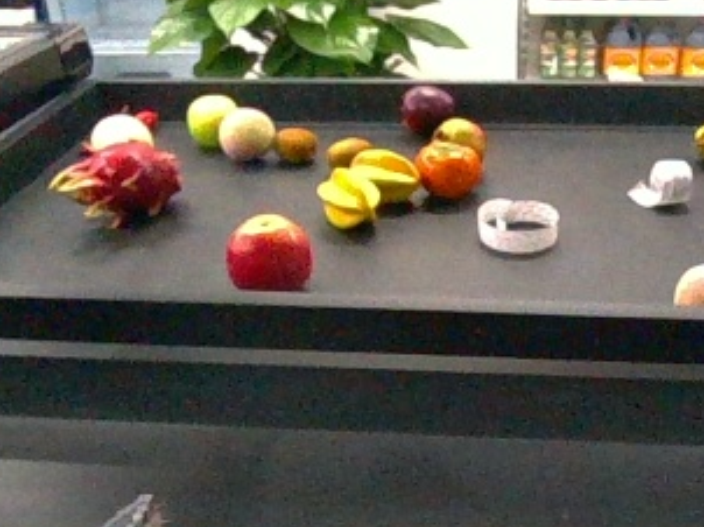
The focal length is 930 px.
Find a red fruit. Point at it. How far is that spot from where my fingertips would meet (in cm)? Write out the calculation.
Where the fingertips would meet: pixel (522, 518), depth ≈ 10.0 cm
Red fruit: pixel (127, 180), depth ≈ 119.1 cm
Forward = object depth - fingertip depth = 119.1 - 10.0 = 109.1 cm
Right of the fingertips ≈ -42.3 cm
Down from the fingertips ≈ -18.8 cm
Distance = sqrt(forward^2 + right^2 + down^2) = sqrt(109.1^2 + (-42.3)^2 + (-18.8)^2) = 118.5 cm
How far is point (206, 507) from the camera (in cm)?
76.0
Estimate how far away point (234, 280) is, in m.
1.04
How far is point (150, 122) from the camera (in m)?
1.51
